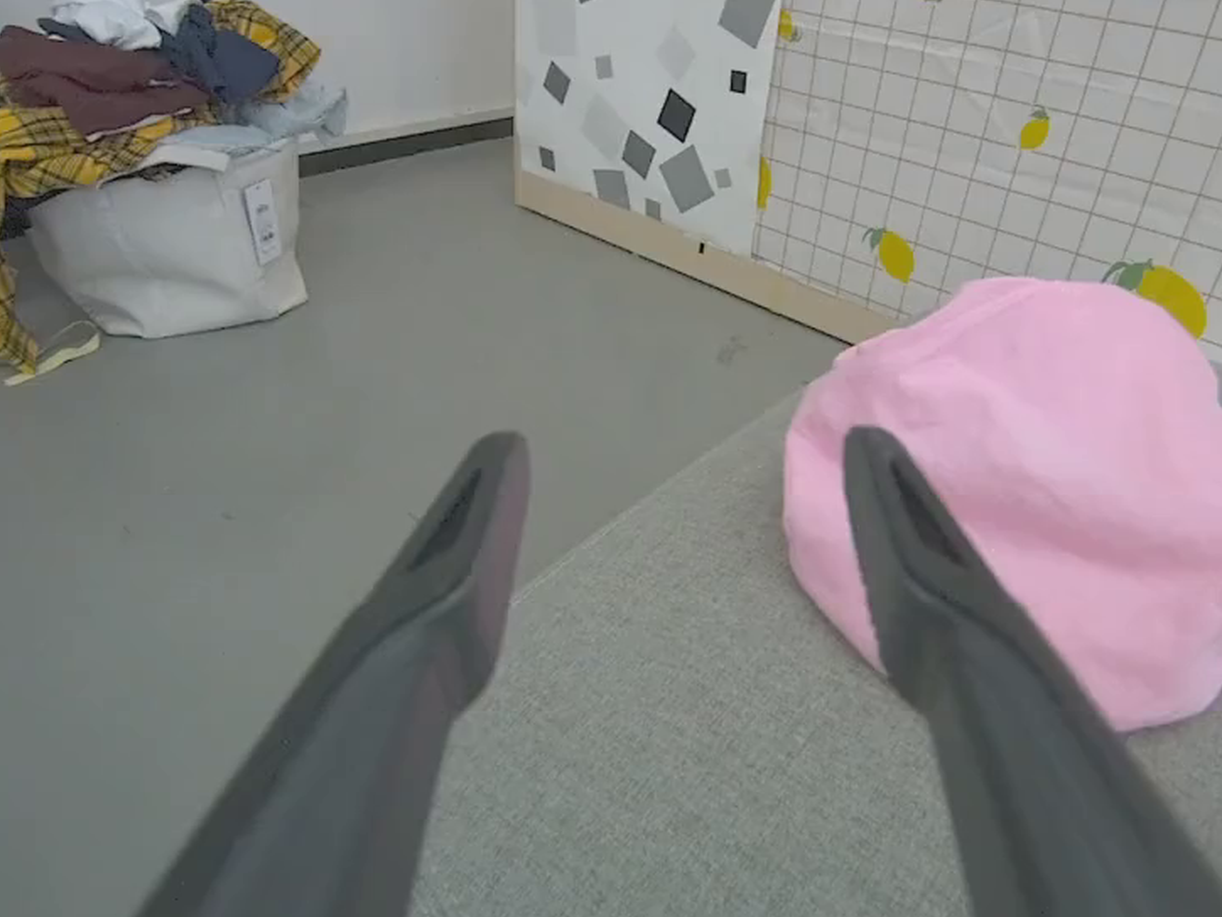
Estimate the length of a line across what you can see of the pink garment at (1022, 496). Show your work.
True span ≈ 16.2 cm
Endpoints: (898, 329), (1186, 717)
Span in the image = √((1186 − 898)² + (717 − 329)²) = 483 px
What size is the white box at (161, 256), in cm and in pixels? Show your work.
True span ≈ 33.7 cm
Endpoints: (54, 280), (296, 227)
Span in the image = √((296 − 54)² + (280 − 227)²) = 248 px
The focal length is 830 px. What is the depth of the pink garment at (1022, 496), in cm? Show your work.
Depth = focal length × true span / span in the image = 830 × 16.2 / 483 = 27.8 cm
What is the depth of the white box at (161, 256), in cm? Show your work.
Depth = focal length × true span / span in the image = 830 × 33.7 / 248 = 112.8 cm
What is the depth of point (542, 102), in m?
1.467
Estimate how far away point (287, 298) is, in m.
1.272
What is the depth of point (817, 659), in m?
0.287
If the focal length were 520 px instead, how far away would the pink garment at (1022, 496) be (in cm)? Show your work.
Depth = focal length × true span / span in the image = 520 × 16.2 / 483 = 17.4 cm
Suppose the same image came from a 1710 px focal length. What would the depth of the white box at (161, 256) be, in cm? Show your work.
Depth = focal length × true span / span in the image = 1710 × 33.7 / 248 = 232.4 cm
